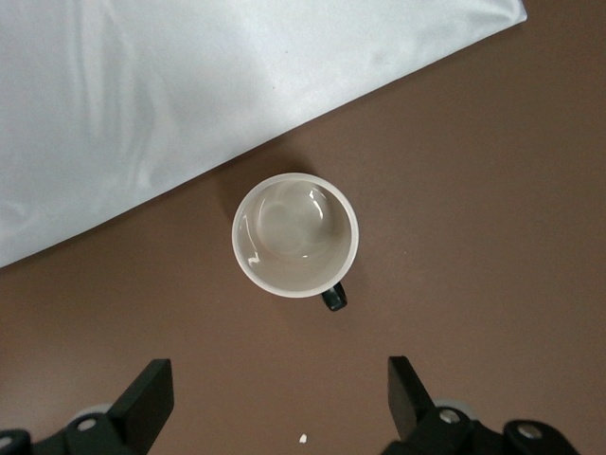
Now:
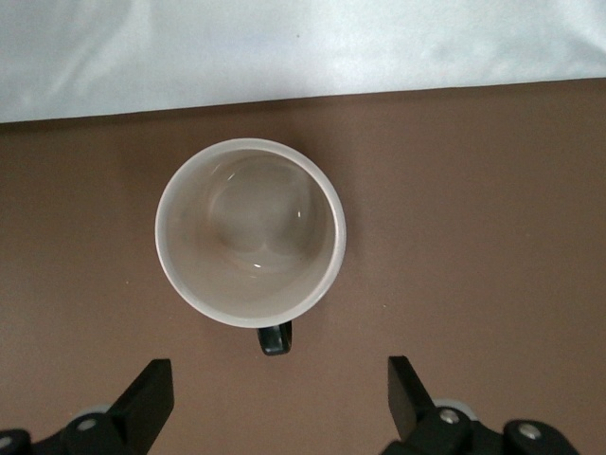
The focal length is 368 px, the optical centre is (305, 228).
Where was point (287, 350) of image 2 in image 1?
[345, 303]
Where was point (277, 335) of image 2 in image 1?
[335, 294]
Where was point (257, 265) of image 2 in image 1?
[305, 256]
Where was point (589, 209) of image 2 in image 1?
[529, 127]
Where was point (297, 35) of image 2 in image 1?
[273, 88]
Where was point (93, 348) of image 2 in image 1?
[213, 354]
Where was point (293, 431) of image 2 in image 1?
[372, 365]
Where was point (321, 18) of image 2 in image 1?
[285, 70]
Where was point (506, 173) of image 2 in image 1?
[457, 125]
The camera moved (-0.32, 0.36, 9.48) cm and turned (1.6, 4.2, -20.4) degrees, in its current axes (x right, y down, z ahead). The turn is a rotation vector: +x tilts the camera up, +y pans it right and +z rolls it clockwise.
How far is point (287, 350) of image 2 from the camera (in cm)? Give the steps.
In image 1: (345, 303)
Lens distortion: small
Corrected for the turn = (345, 303) rotated by (-1.6, -4.2, 20.4) degrees = (288, 318)
Shift in y = 318 - 350 = -32 px
Pixels from centre = 318 - 228 = 90 px
Depth = (focal length * move down - pixels from centre * move ahead) / shift = (368 * 0.36 - 90 * 9.48) / (-32) = (132.48 - 853.2) / (-32) = -720.72 / (-32) = 22.5 cm
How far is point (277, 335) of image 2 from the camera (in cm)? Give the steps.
In image 1: (335, 294)
Lens distortion: small
Corrected for the turn = (335, 294) rotated by (-1.6, -4.2, 20.4) degrees = (282, 306)
Shift in y = 306 - 335 = -29 px
Pixels from centre = 306 - 228 = 78 px
Depth = (focal length * move down - pixels from centre * move ahead) / shift = (368 * 0.36 - 78 * 9.48) / (-29) = (132.48 - 739.44) / (-29) = -606.96 / (-29) = 20.9 cm
